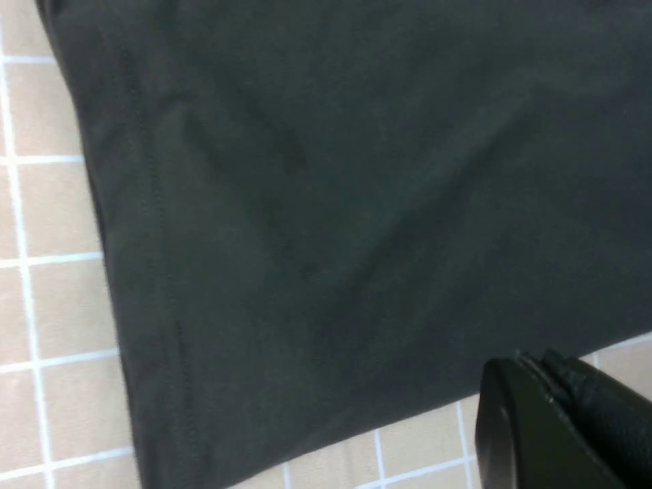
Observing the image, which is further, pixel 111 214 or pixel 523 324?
pixel 523 324

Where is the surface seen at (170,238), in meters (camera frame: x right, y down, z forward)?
(-0.066, -0.003, 0.254)

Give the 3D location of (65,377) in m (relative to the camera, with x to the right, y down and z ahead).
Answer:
(-0.103, 0.052, 0.237)

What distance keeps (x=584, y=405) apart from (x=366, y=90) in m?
0.224

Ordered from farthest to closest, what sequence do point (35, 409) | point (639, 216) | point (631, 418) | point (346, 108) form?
point (639, 216) > point (346, 108) > point (35, 409) > point (631, 418)

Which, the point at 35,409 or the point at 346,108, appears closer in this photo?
the point at 35,409

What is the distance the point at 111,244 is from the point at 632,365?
0.288 meters

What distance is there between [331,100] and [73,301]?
5.77 inches

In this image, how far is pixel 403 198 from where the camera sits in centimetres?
30.3

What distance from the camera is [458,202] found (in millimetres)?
317

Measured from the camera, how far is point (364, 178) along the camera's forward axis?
0.970ft

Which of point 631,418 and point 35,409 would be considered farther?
point 35,409

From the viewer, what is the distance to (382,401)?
288mm

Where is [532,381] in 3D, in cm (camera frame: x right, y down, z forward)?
(3.4, 2.3, 10.6)

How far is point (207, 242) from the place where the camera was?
0.850ft

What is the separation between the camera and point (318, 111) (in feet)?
0.947

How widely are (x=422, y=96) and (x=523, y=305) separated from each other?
11.8 cm

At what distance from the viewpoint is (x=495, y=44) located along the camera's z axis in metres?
0.332

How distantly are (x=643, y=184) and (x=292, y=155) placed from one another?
0.219 metres

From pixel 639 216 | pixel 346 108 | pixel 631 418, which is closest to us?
pixel 631 418

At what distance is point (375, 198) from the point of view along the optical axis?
29.7cm

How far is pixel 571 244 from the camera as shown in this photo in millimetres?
344

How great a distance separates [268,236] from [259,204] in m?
0.015
